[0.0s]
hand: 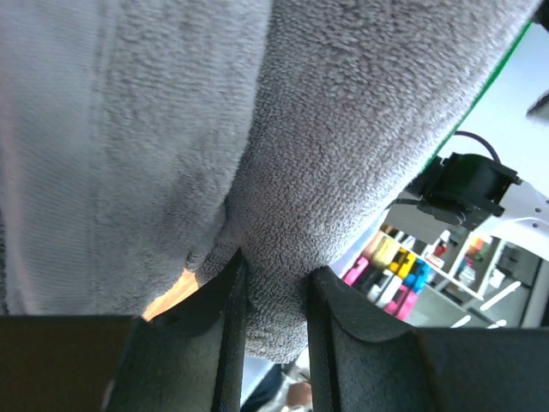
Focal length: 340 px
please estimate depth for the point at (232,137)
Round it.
It's roughly 4 in from the lens.
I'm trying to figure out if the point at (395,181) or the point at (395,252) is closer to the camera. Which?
The closer one is the point at (395,181).
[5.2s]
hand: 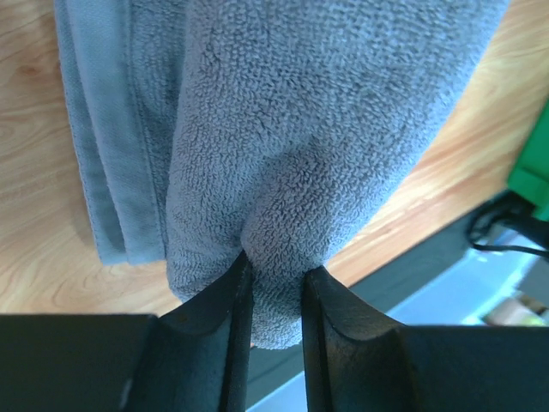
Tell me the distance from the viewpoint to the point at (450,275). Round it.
It's roughly 20 in from the lens.
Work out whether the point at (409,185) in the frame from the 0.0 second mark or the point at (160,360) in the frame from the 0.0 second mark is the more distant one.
It's the point at (409,185) in the frame from the 0.0 second mark.
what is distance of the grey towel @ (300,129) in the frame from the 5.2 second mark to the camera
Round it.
The camera is 4 in from the grey towel @ (300,129) in the frame from the 5.2 second mark.
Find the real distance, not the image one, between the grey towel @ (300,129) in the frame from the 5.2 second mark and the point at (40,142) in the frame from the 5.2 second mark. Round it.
Around 4 in, point to point.
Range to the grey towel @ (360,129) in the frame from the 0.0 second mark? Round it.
Close to 4 in.
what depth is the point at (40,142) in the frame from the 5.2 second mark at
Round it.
The depth is 5 in.
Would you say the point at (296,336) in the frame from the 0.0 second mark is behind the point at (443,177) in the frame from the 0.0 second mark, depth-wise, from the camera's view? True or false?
False
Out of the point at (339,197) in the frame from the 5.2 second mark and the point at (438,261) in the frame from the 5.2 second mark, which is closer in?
The nearer one is the point at (339,197) in the frame from the 5.2 second mark.
